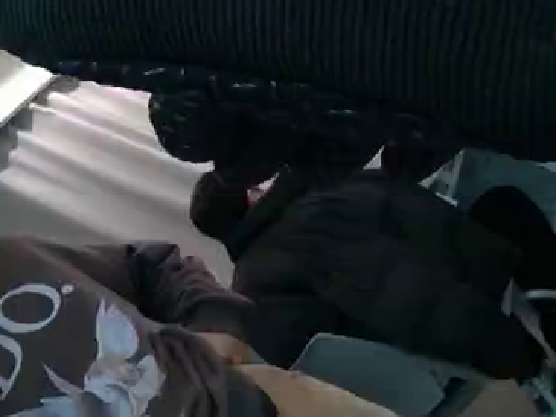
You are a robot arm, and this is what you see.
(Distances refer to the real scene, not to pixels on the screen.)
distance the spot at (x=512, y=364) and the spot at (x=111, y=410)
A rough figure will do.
about 90 cm
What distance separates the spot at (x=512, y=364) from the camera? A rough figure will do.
about 123 cm
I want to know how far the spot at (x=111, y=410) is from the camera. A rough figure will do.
about 61 cm
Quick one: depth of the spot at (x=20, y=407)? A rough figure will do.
about 58 cm
